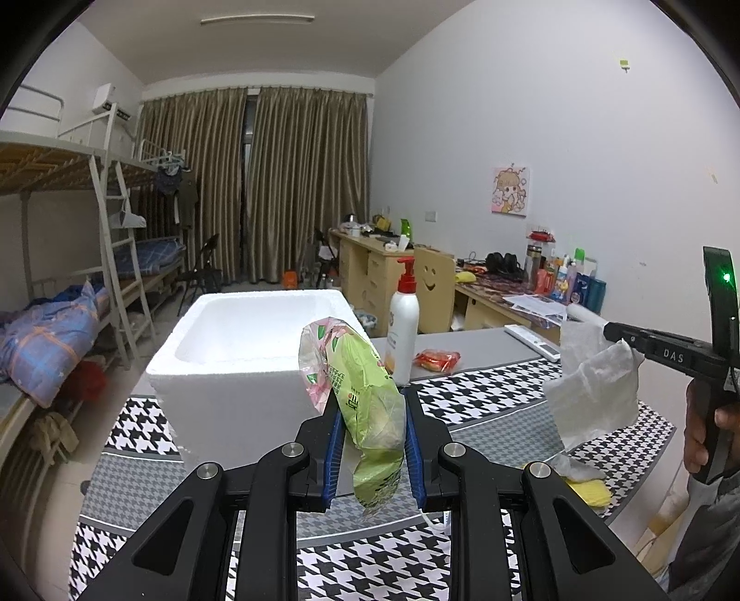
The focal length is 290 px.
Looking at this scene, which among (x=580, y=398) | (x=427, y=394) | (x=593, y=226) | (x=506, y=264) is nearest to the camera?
(x=580, y=398)

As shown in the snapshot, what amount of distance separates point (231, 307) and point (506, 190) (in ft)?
5.64

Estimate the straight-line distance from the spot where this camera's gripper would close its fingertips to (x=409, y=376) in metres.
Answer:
0.33

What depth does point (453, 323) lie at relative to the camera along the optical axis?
4.137 feet

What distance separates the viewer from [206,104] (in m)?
2.40

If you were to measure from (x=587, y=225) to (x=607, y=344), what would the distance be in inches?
48.04

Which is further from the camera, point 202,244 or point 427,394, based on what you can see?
point 202,244

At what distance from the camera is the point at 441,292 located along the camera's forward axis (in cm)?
125.5

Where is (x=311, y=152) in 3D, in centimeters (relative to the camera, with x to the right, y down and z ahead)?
(-79.5, -221.9, 320.6)

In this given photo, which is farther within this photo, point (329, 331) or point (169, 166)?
point (169, 166)

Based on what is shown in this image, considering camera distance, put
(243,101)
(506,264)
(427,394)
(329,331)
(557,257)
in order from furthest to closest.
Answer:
(243,101) → (506,264) → (557,257) → (427,394) → (329,331)

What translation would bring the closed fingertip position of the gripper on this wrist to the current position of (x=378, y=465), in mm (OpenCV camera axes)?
(2, 19, -32)

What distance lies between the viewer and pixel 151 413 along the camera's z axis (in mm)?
303

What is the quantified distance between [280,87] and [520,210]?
345.3 centimetres

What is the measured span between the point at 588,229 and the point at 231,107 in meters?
3.99

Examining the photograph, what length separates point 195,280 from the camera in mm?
2918

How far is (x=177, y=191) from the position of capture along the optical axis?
2.38 m

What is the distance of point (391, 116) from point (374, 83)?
1.03 m

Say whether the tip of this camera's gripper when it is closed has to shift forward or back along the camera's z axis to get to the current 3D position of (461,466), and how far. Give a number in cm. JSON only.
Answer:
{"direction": "back", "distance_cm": 6.1}

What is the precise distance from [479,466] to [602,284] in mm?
1341

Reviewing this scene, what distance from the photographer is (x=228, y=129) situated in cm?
268.2

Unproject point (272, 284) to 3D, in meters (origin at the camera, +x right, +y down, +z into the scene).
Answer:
(-1.320, -0.494, 3.586)

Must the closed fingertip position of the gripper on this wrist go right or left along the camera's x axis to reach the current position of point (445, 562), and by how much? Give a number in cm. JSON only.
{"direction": "right", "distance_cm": 6.5}

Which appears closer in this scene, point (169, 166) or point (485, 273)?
point (485, 273)

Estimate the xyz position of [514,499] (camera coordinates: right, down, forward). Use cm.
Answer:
(4.0, 5.0, 6.1)

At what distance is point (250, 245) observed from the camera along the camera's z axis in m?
3.39

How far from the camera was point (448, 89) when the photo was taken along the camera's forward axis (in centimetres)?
175.5
